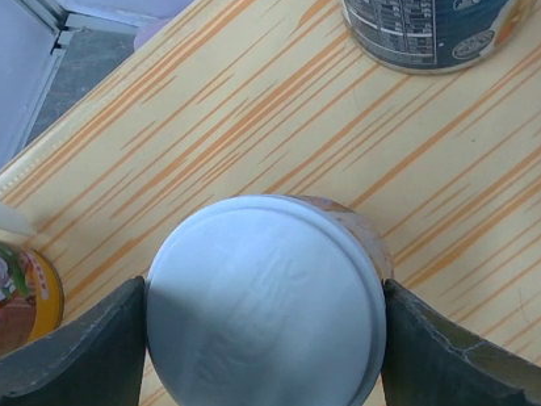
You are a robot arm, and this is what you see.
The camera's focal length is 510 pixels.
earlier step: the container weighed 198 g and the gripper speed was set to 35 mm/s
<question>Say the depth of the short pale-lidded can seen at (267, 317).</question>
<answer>0.127 m</answer>
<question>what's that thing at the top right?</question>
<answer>it's a round container with a dark label covered in small print.</answer>
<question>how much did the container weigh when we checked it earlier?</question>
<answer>it weighed 198 g.</answer>
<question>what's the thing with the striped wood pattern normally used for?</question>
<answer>putting things on</answer>
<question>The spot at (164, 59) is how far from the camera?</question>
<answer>0.267 m</answer>
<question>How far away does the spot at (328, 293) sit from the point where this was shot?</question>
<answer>0.124 m</answer>
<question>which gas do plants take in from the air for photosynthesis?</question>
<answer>plants take in carbon dioxide.</answer>
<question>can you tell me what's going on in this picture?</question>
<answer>a gripper is closed around a container with a pale blue lid, above a light surface with orange-brown streaks and a couple of other containers on it.</answer>
